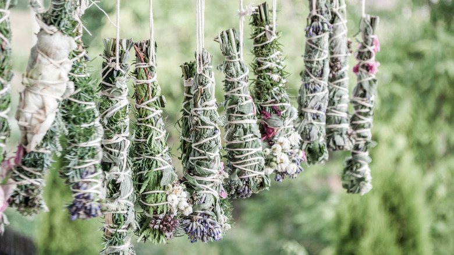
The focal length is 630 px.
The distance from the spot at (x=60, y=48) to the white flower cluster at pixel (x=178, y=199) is 189 mm.
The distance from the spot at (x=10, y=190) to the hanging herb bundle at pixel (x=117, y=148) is 110 mm.
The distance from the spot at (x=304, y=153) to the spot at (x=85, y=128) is 275 mm.
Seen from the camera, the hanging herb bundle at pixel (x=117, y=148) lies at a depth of 608 mm.
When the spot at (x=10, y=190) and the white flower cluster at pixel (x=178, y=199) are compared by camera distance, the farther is the white flower cluster at pixel (x=178, y=199).
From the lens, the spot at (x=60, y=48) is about 544 mm away.
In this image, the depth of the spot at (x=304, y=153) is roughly 732 mm.
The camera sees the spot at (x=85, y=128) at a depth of 566 mm.
